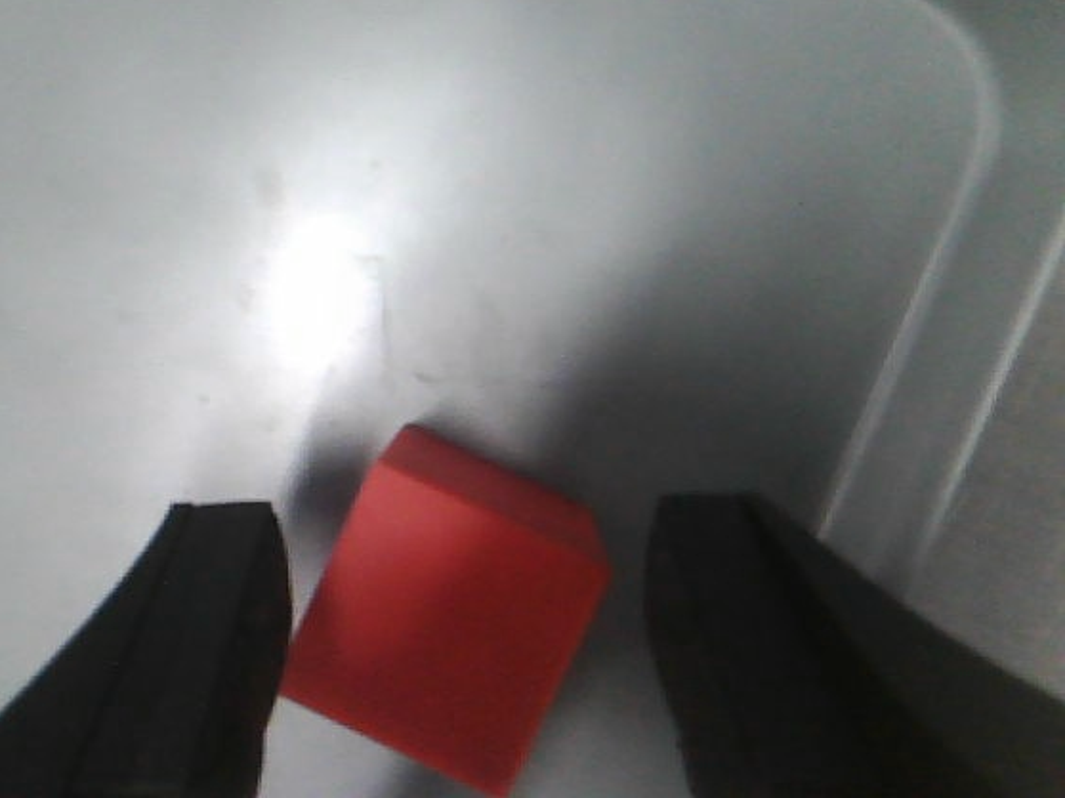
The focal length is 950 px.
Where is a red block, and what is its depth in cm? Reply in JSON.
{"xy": [447, 627], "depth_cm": 13.0}
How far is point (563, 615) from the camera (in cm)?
12.9
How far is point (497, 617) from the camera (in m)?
0.130
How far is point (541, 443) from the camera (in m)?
0.167
